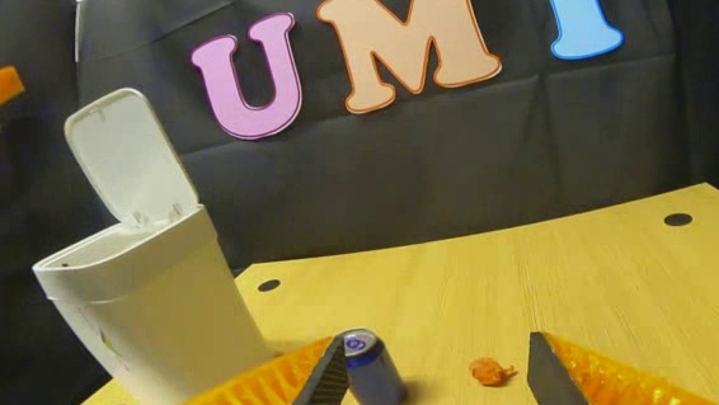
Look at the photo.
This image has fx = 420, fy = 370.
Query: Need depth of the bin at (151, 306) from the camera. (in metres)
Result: 0.412
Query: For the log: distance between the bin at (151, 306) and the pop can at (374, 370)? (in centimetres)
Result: 25.4
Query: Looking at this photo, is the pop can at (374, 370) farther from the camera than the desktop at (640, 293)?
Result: Nope.
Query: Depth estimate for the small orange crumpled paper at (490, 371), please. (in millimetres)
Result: 410
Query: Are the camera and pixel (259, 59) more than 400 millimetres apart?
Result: Yep.
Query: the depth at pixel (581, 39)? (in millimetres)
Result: 738
